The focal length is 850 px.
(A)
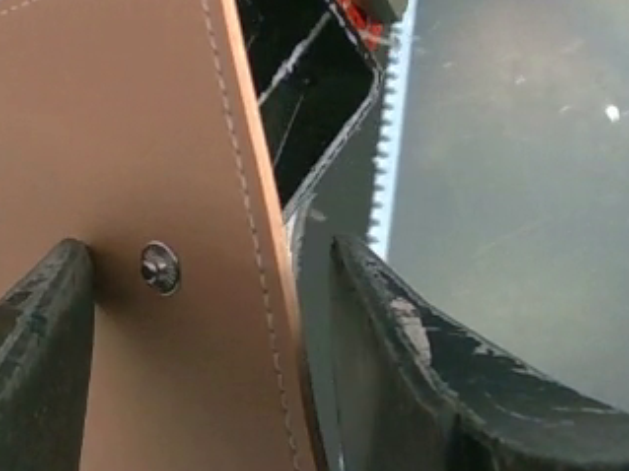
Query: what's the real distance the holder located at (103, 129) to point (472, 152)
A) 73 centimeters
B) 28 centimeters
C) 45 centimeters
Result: C
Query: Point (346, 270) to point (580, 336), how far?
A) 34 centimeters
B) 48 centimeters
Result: B
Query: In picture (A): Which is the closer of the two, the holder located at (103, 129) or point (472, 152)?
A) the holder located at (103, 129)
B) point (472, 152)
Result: A
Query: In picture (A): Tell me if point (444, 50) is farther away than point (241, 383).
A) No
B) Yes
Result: B
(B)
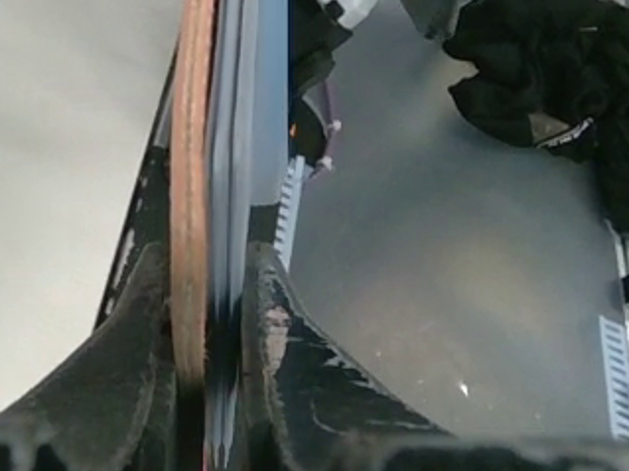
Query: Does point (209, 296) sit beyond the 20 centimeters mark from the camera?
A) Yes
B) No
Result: B
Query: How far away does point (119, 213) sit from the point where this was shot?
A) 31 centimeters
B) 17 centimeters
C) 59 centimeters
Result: C
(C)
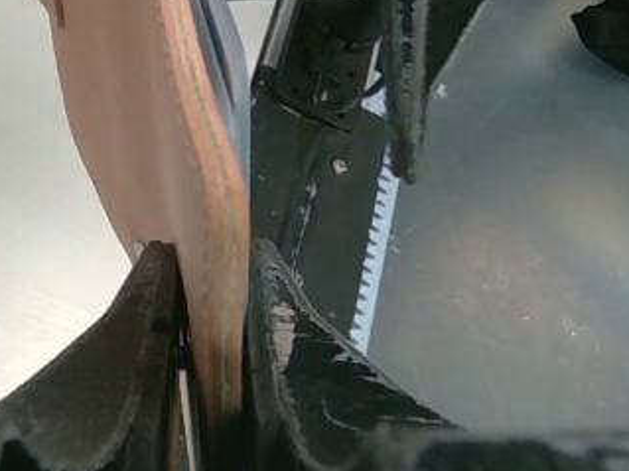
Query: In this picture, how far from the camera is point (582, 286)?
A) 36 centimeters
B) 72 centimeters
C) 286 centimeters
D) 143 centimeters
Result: B
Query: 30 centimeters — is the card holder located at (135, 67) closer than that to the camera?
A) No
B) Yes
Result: B
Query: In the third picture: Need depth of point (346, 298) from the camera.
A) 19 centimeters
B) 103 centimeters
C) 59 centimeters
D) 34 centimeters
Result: C
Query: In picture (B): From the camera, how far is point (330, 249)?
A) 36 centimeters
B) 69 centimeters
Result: B
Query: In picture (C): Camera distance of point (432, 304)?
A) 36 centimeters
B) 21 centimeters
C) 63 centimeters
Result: C
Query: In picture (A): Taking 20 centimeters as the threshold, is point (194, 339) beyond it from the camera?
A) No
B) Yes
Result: A
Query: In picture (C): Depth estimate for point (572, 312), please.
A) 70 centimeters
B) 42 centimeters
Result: A
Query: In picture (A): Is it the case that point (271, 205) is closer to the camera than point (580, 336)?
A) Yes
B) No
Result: A
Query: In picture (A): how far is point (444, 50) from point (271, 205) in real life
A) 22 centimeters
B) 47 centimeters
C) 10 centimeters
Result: B
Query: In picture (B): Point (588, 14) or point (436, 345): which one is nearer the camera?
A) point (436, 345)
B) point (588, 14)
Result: A
